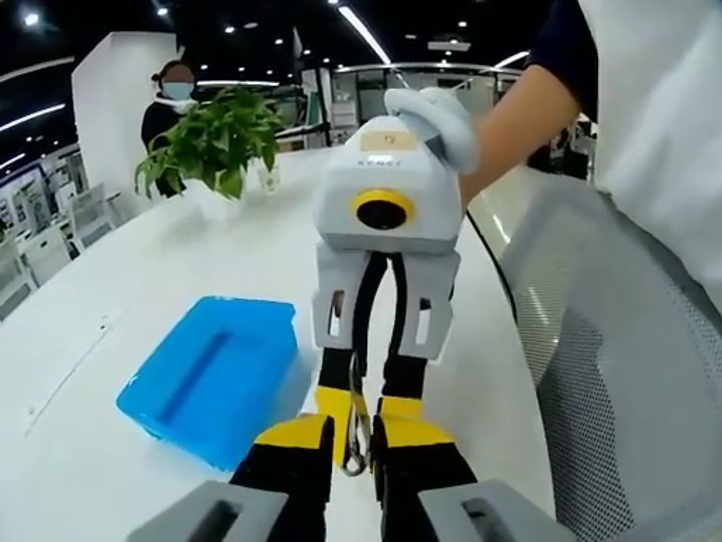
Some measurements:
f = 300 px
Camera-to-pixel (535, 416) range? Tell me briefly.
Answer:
Maybe 20.0cm.
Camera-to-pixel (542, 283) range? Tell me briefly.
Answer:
Maybe 32.6cm.
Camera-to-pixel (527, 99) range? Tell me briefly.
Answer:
Maybe 21.0cm.
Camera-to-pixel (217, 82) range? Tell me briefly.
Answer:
Maybe 387.7cm.
